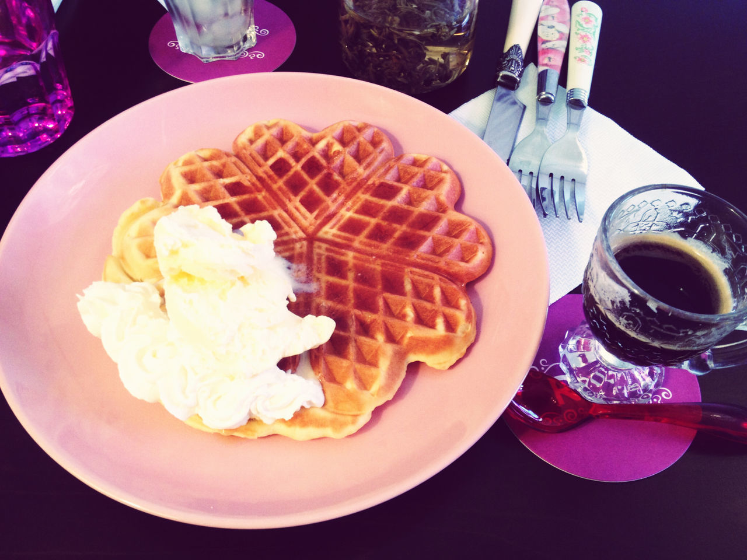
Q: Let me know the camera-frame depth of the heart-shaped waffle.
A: I'd say 46 centimeters.
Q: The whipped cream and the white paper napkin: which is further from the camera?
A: The white paper napkin sits farther back.
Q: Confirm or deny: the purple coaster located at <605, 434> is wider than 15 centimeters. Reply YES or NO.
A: NO
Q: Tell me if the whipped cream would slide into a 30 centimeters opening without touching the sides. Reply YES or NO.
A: YES
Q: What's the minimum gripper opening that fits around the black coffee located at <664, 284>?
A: Around 6 centimeters, I'd say.
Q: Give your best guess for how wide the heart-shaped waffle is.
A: I'd say 20 centimeters.
